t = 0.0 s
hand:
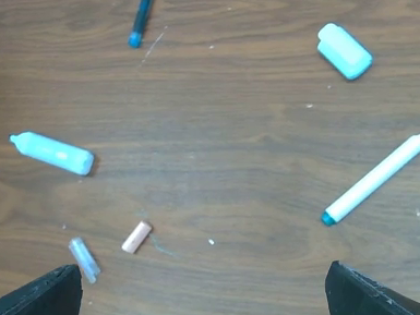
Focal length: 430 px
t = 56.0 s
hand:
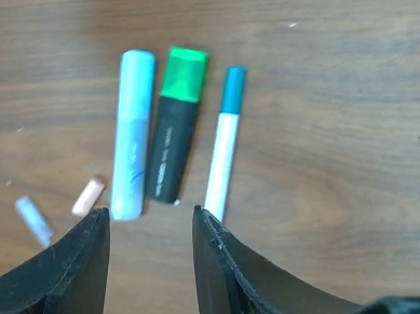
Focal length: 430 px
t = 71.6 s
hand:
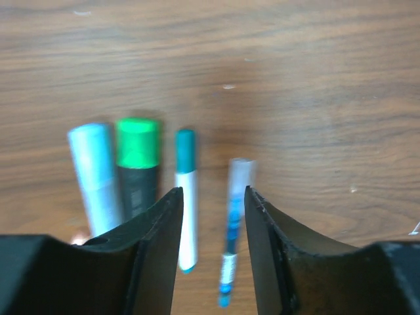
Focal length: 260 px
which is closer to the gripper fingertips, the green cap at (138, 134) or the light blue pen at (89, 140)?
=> The green cap
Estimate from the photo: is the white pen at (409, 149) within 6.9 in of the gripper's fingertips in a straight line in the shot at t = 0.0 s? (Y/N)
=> N
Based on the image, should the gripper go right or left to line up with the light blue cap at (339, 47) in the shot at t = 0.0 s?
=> Right
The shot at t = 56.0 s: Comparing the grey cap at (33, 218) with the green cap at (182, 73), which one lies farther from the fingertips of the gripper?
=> The grey cap
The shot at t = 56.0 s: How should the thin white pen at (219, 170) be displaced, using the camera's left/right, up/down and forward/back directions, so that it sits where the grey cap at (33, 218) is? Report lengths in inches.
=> Left: 5.6 in, down: 1.6 in, forward: 2.7 in
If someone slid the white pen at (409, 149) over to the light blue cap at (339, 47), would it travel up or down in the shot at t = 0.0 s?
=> Up
